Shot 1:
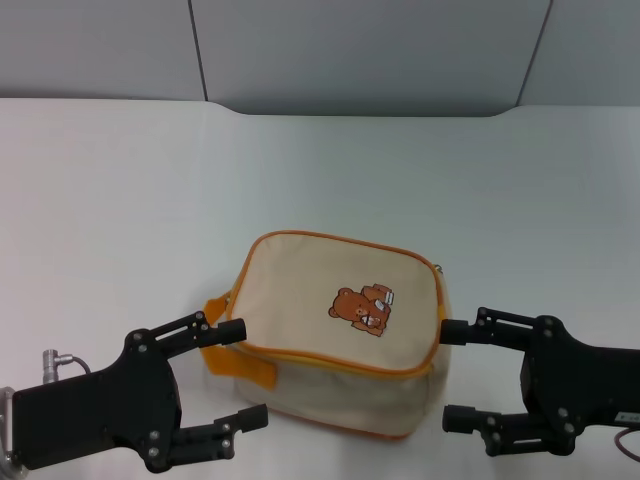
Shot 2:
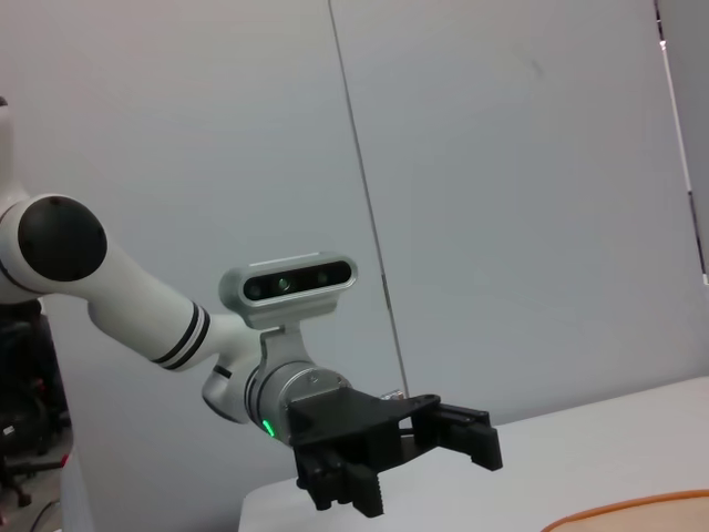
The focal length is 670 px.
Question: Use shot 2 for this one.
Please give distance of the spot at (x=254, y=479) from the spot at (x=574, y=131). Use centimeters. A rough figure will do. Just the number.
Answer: 61

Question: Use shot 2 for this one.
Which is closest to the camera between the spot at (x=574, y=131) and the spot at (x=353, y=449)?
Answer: spot at (x=353, y=449)

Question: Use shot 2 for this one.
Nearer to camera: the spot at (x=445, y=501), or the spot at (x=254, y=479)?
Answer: spot at (x=445, y=501)

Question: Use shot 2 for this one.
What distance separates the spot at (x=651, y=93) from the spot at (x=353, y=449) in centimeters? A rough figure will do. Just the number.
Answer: 68

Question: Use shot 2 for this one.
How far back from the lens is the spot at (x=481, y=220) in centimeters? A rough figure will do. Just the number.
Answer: 87

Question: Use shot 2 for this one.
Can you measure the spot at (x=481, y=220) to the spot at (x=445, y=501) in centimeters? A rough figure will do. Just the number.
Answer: 35

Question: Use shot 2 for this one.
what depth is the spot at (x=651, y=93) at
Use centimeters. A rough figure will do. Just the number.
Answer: 88

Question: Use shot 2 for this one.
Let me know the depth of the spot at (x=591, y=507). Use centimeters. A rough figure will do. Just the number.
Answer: 66

